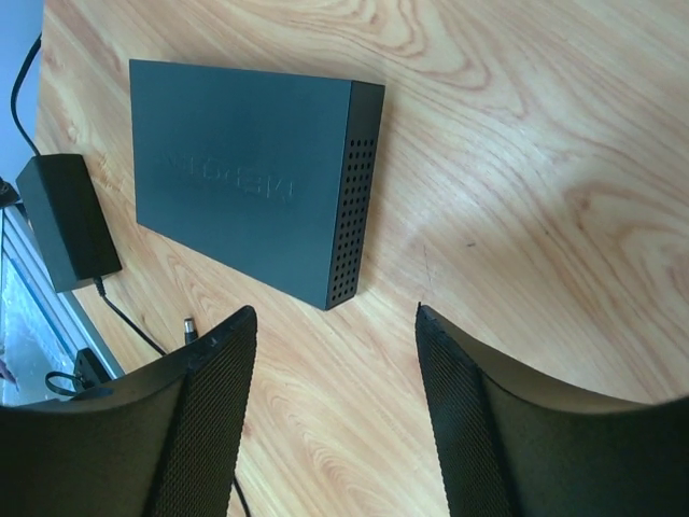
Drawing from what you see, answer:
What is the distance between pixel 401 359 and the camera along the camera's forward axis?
0.663ft

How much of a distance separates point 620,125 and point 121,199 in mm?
327

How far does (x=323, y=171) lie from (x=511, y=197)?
0.074m

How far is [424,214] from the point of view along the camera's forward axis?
0.177 metres

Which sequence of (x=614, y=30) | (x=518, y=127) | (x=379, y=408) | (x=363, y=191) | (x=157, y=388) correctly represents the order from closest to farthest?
(x=157, y=388)
(x=614, y=30)
(x=518, y=127)
(x=363, y=191)
(x=379, y=408)

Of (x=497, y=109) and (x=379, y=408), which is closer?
(x=497, y=109)

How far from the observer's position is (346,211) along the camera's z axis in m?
0.178

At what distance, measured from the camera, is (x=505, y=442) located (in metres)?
0.069

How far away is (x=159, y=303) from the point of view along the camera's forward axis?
328mm

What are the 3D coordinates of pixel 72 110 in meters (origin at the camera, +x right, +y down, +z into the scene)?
(-0.221, -0.121, 0.340)

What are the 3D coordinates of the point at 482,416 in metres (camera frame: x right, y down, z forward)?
(0.028, 0.031, 0.080)

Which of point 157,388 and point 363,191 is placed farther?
point 363,191

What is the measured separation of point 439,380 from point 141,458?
0.252 feet

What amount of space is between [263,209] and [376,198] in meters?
0.054

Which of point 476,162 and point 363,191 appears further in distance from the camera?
point 363,191

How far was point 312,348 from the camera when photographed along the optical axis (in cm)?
23.7

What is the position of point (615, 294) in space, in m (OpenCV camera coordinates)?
(0.095, 0.013, 0.142)

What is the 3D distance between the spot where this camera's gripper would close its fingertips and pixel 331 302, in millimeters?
42

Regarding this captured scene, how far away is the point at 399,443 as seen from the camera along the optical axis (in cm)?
21.5

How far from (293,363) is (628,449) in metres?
0.217

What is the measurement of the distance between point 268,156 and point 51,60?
11.12 inches

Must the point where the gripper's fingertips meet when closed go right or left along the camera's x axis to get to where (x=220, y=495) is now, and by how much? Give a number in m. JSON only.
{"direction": "left", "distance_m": 0.029}

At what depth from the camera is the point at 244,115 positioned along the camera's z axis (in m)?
0.192

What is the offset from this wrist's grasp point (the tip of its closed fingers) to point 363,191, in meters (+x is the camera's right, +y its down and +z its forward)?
(0.011, -0.049, 0.035)

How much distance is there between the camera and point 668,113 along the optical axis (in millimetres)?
123

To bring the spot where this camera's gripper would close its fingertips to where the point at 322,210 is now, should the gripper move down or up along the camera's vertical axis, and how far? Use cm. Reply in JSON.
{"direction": "up", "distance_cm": 4.0}

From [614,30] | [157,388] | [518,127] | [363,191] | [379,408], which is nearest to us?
[157,388]
